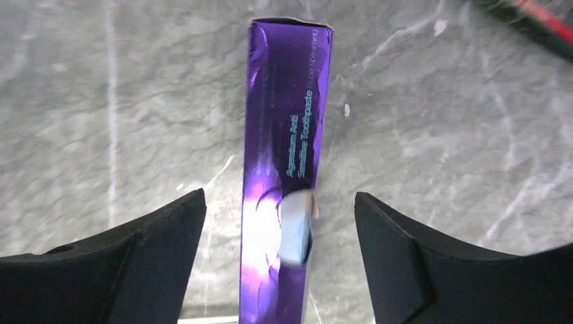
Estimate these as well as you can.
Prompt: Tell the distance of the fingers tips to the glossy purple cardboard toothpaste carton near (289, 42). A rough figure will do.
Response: 8 cm

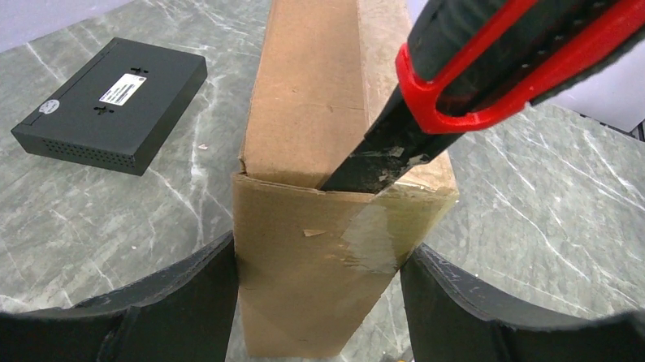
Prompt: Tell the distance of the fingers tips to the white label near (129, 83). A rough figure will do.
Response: 30 cm

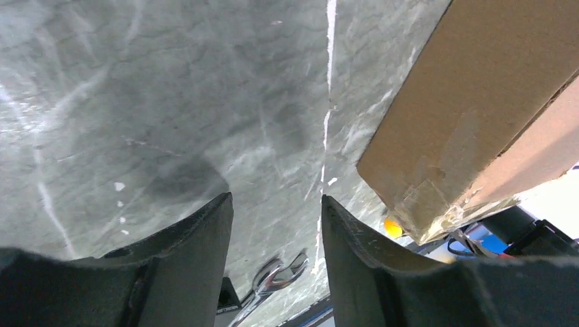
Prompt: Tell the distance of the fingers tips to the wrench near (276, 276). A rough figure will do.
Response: 12 cm

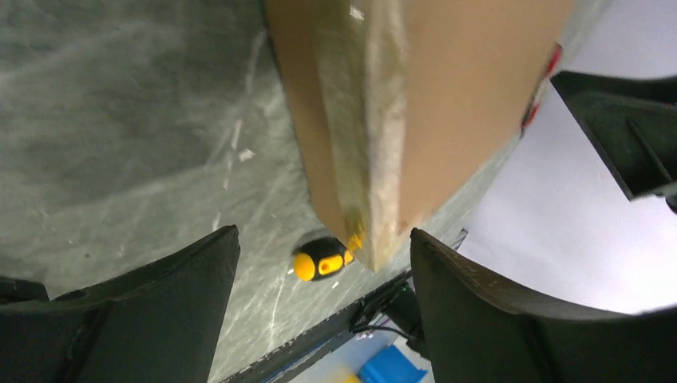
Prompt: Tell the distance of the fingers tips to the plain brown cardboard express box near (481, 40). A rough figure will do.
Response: 12 cm

